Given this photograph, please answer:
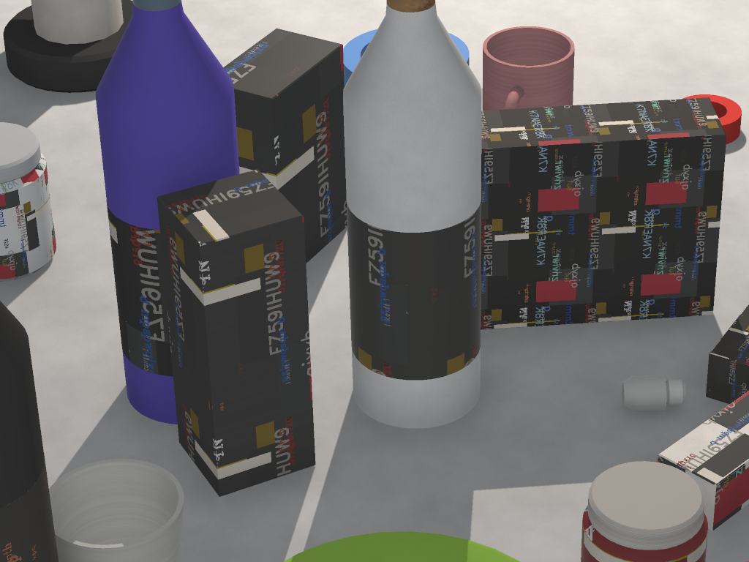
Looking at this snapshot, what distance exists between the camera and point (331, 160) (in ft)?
5.276

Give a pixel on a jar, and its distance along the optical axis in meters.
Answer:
[644, 516], 1.183 meters

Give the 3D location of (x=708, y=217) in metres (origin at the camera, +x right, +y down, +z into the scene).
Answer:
(0.235, -0.044, 1.500)

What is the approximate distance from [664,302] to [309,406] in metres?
0.302

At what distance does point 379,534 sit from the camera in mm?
1315

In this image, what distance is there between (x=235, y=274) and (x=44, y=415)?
235mm

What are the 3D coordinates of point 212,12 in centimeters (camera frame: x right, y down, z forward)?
(-15.1, -24.9, 198.6)

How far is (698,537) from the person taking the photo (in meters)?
1.194

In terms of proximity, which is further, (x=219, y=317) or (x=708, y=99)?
(x=708, y=99)

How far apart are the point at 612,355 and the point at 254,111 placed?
307 mm

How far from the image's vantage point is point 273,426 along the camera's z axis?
137.4 cm

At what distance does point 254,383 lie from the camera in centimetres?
134.9

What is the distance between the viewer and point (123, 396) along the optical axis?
1.478 meters

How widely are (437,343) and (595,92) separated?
50.0 cm

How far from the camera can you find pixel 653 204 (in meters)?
1.490

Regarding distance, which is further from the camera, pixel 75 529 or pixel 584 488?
pixel 584 488

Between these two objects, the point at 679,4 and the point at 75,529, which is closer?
the point at 75,529

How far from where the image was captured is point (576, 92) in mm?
1837
